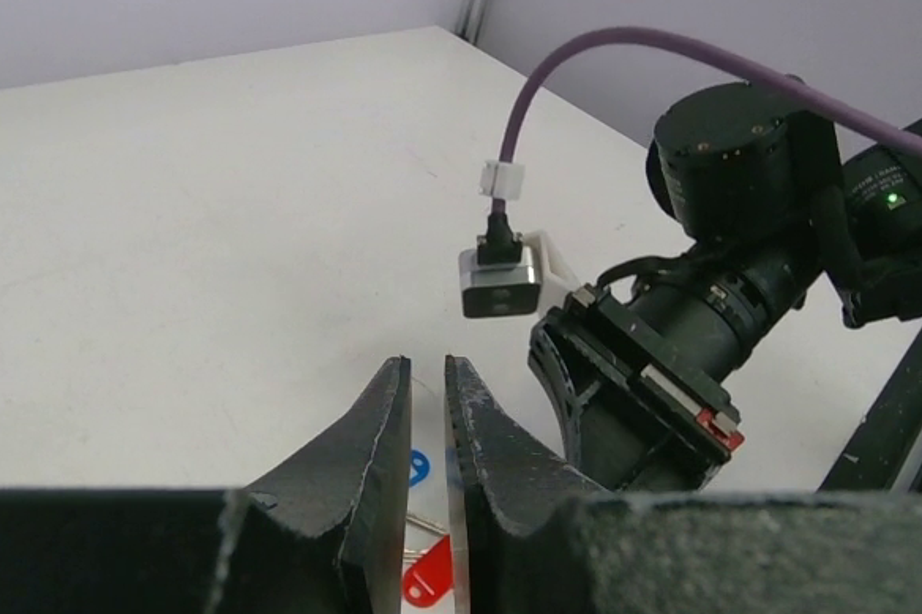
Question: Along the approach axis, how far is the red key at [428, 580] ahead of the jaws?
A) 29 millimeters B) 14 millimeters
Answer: A

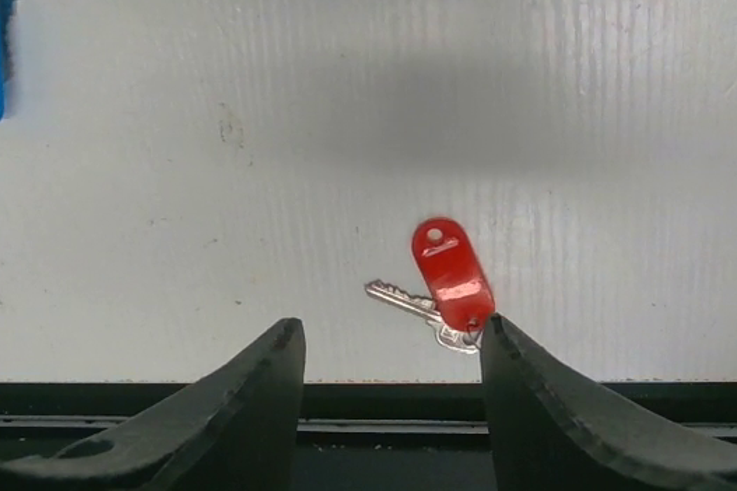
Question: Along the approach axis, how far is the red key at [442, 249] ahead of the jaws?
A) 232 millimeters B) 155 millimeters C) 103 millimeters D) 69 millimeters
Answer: D

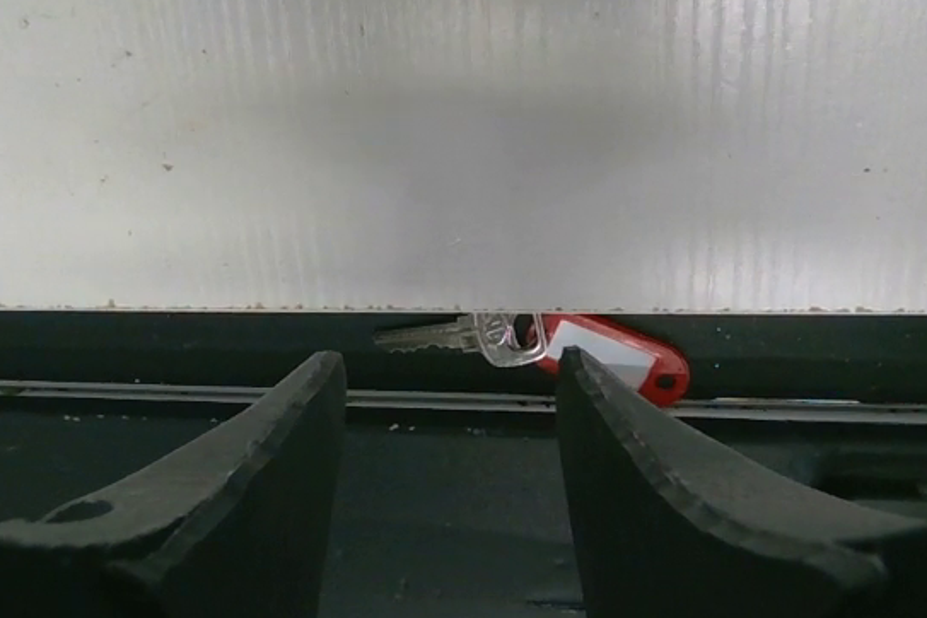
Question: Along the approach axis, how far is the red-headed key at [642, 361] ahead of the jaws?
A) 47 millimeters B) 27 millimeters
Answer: B

